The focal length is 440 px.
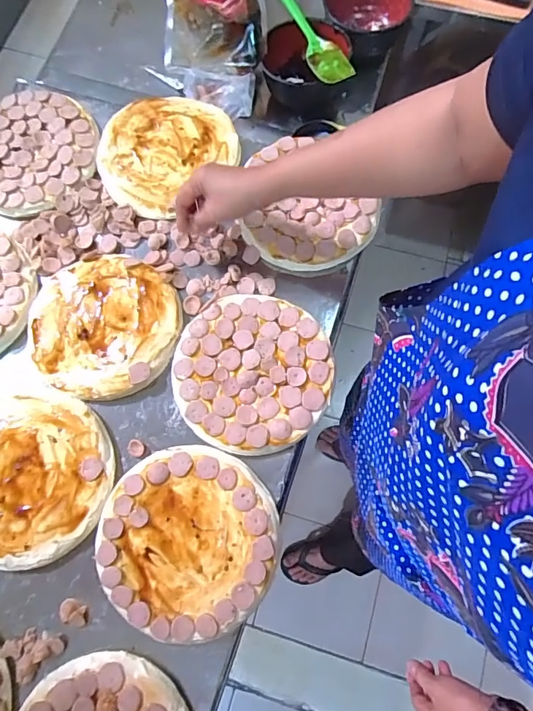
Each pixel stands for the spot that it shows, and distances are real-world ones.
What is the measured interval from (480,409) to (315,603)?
1239 mm

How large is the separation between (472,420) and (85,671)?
1.696 feet

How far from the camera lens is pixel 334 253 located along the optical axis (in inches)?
22.84

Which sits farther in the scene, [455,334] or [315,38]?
[315,38]

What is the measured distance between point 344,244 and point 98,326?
0.34 meters

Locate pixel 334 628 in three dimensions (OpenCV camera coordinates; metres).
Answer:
(0.187, 0.754, 1.205)

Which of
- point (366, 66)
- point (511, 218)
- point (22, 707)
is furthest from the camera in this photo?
point (366, 66)

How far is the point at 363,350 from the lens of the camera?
1.41m

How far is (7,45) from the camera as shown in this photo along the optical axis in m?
1.43

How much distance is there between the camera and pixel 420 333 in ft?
0.97

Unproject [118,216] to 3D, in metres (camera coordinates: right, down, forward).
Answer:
(-0.212, -0.199, 0.624)

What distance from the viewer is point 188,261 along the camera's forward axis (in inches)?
24.00

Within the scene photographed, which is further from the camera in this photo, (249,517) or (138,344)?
(138,344)

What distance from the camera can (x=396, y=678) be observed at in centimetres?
115.8

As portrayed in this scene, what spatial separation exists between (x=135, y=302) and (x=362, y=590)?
41.49 inches

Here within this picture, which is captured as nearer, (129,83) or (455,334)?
(455,334)

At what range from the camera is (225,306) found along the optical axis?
574 millimetres

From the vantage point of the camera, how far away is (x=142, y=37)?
829 millimetres

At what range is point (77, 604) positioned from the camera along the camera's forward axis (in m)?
0.51

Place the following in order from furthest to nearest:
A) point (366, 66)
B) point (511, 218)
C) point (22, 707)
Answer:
point (366, 66)
point (22, 707)
point (511, 218)

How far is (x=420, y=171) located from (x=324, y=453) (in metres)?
0.98

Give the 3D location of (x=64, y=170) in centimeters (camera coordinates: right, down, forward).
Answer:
(-29.4, -27.0, 63.5)

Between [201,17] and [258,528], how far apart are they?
71.9cm
